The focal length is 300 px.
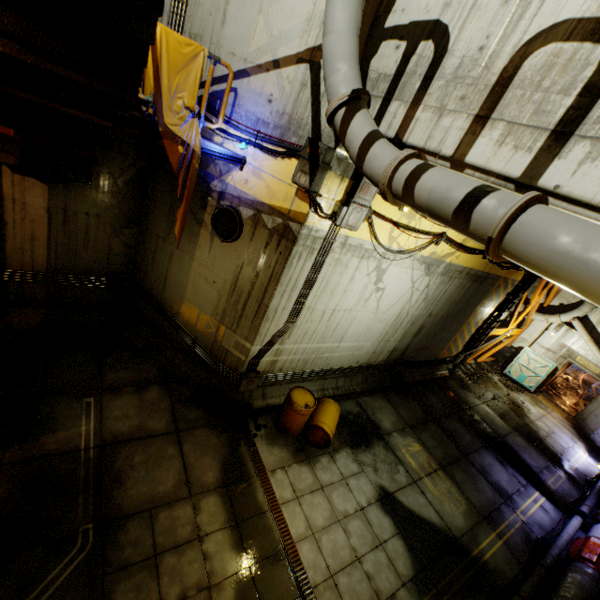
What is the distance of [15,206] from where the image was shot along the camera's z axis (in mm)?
6559

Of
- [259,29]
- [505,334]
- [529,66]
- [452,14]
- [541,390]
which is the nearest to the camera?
[529,66]

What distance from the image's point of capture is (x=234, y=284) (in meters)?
7.22

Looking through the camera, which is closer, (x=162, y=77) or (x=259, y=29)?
(x=162, y=77)

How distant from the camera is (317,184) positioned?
5586 millimetres

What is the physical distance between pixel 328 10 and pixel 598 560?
13.5 m

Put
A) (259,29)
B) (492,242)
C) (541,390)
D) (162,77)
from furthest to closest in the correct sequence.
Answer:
(541,390) > (259,29) > (162,77) > (492,242)

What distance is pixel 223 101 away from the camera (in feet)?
18.3

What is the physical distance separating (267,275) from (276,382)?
3.72m

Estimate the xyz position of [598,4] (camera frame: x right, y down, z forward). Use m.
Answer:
(2.59, -2.56, 2.60)

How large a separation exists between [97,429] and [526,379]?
66.4 ft

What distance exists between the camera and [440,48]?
3.78m

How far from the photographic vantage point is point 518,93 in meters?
3.05

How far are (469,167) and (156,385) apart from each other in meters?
8.20

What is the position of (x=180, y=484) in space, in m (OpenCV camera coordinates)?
(-2.47, 3.81, 6.20)

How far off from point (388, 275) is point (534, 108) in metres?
5.62

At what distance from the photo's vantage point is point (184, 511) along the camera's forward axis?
583 centimetres

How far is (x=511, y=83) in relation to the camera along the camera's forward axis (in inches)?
122

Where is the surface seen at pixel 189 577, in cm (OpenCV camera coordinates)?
(-186, 470, 507)

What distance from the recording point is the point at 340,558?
20.4ft

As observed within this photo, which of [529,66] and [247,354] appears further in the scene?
[247,354]

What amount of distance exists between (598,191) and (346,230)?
449cm

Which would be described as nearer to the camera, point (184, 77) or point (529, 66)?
point (529, 66)
